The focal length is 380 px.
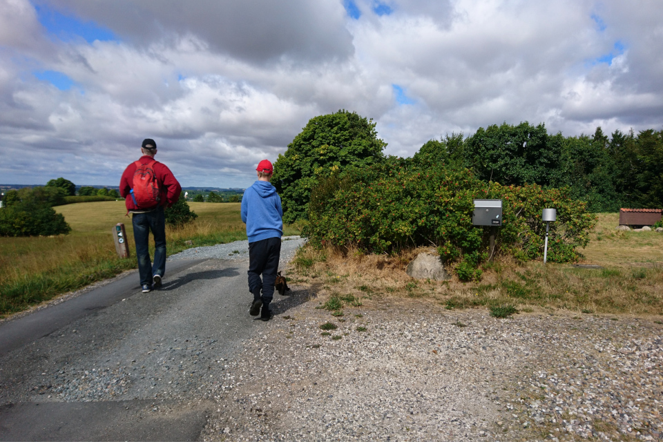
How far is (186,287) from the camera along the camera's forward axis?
22.8 ft

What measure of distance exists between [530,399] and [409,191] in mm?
5551

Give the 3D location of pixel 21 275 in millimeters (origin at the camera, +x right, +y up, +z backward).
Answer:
(-6765, -1181, -8227)

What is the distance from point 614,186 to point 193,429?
52951 mm

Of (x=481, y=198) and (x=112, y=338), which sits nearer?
(x=112, y=338)

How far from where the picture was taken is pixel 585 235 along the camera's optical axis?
10.1 metres

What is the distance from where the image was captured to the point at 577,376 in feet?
11.5

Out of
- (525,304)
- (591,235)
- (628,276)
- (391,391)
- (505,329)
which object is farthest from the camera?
(591,235)

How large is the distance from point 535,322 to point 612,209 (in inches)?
1838

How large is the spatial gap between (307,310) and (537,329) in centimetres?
314

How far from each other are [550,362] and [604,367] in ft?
1.55

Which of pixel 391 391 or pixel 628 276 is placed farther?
pixel 628 276

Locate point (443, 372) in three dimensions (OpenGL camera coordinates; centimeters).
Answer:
(108, -147, -366)

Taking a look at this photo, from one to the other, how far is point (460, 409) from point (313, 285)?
4.63 m

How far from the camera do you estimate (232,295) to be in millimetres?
6426

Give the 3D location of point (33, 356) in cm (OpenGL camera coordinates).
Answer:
(-319, -144, -404)

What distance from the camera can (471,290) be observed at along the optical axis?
7.08 metres

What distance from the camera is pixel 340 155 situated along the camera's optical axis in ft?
103

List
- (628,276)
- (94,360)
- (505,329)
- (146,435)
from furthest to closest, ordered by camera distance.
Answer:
(628,276), (505,329), (94,360), (146,435)

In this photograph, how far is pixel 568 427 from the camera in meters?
2.74

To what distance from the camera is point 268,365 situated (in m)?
3.78

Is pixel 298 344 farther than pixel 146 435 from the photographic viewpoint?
Yes

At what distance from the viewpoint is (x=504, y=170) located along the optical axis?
37.3 metres
